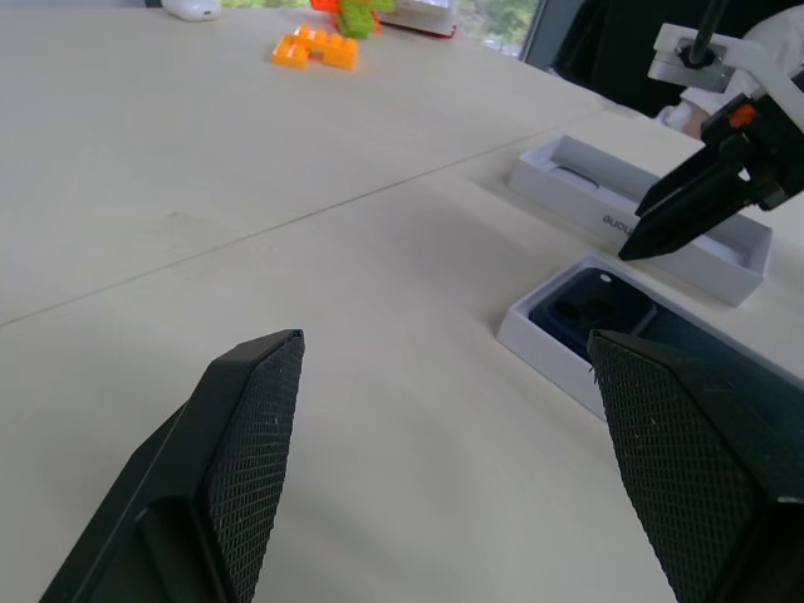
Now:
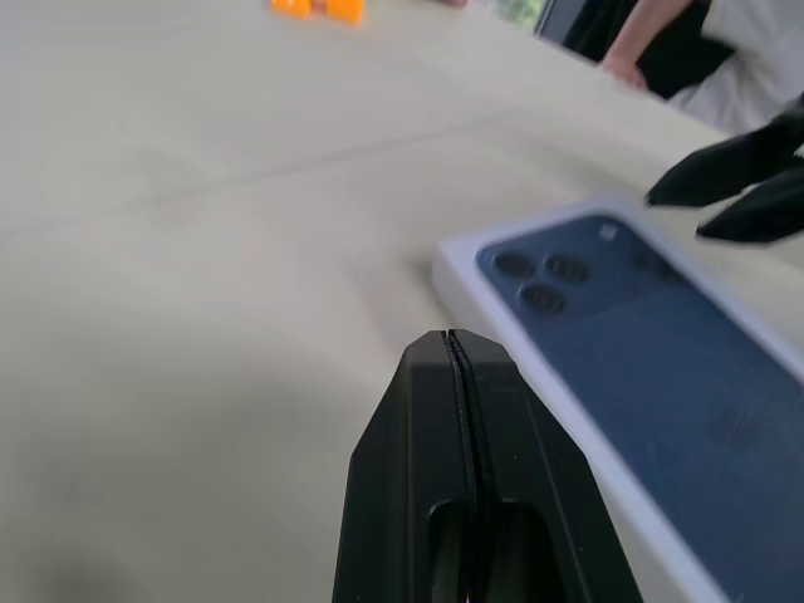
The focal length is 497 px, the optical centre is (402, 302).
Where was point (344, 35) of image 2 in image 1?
[343, 80]
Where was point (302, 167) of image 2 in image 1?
[312, 213]
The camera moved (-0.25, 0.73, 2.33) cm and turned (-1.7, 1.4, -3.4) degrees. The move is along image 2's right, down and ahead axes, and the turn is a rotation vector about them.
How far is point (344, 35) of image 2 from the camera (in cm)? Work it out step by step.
Match in image 1: (343, 80)
Lens distortion: small
With the camera's turn undone = (343, 80) rotated by (1.7, -1.4, 3.4) degrees = (344, 58)
Parallax in y = 58 - 35 = 23 px
Pixels from centre = 58 - 302 = -244 px
Depth = (focal length · move down - pixels from centre · move ahead) / parallax = (497 · 0.73 - (-244) · 2.33) / 23 = (362.81 - (-568.52)) / 23 = 931.33 / 23 = 40.5 cm
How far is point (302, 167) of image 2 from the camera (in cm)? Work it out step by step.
Match in image 1: (312, 213)
Lens distortion: small
With the camera's turn undone = (312, 213) rotated by (1.7, -1.4, 3.4) degrees = (305, 192)
Parallax in y = 192 - 167 = 25 px
Pixels from centre = 192 - 302 = -110 px
Depth = (focal length · move down - pixels from centre · move ahead) / parallax = (497 · 0.73 - (-110) · 2.33) / 25 = (362.81 - (-256.3)) / 25 = 619.11 / 25 = 24.8 cm
